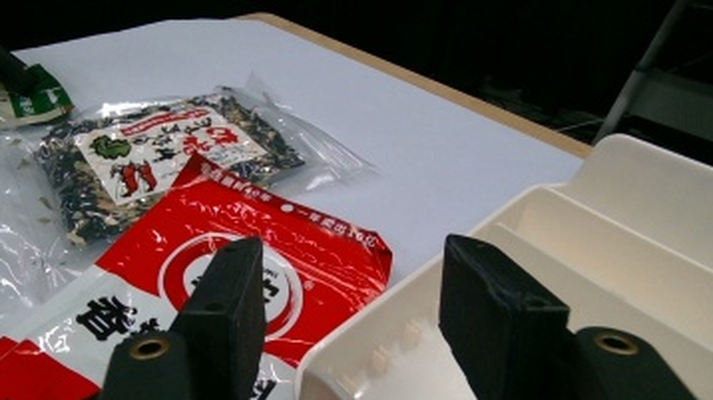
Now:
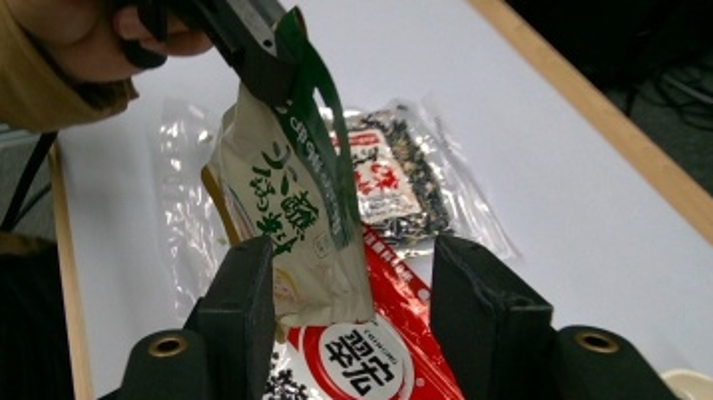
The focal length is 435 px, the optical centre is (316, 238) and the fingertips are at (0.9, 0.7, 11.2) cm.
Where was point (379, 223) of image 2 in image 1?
[227, 169]
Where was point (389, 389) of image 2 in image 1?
[277, 303]
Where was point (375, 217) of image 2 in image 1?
[222, 166]
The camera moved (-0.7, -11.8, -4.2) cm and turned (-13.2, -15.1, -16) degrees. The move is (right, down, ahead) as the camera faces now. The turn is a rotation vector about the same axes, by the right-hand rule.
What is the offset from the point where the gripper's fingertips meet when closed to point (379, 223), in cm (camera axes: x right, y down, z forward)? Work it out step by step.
Same point in image 1: (227, 169)
Lens distortion: small
With the camera's turn undone = (227, 169) rotated by (13.2, 15.1, 16) degrees = (378, 55)
Disparity in y = 55 - 223 = -168 px
Pixels from centre = 55 - 238 = -183 px
Depth = (focal length * move down - pixels from centre * move ahead) / disparity = (435 * (-11.8) - (-183) * (-4.2)) / (-168) = (-5133 - 768.6) / (-168) = -5901.6 / (-168) = 35.1 cm
Right of the camera = (x - centre x) * depth / focal length = (379 - 316) * 35.1 / 435 = 5.1 cm
Down from the camera = (y - centre y) * depth / focal length = (223 - 238) * 35.1 / 435 = -1.2 cm
From the fingertips = (right, down, depth) - fingertips = (5.1, -1.2, 35.1) - (0.9, 0.7, 11.2) = (4.2, -1.9, 23.9) cm
Would the fingertips close on that exact spot? no
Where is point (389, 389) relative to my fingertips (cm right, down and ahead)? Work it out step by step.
Same point in image 1: (277, 303)
Lens distortion: small
With the camera's turn undone = (277, 303) rotated by (13.2, 15.1, 16) degrees = (389, 206)
Disparity in y = 206 - 389 = -183 px
Pixels from centre = 206 - 238 = -32 px
Depth = (focal length * move down - pixels from centre * move ahead) / disparity = (435 * (-11.8) - (-32) * (-4.2)) / (-183) = (-5133 - 134.4) / (-183) = -5267.4 / (-183) = 28.8 cm
Right of the camera = (x - centre x) * depth / focal length = (389 - 316) * 28.8 / 435 = 4.8 cm
Down from the camera = (y - centre y) * depth / focal length = (389 - 238) * 28.8 / 435 = 10.0 cm
From the fingertips = (right, down, depth) - fingertips = (4.8, 10.0, 28.8) - (0.9, 0.7, 11.2) = (3.9, 9.3, 17.6) cm
Would the fingertips close on that exact spot? no
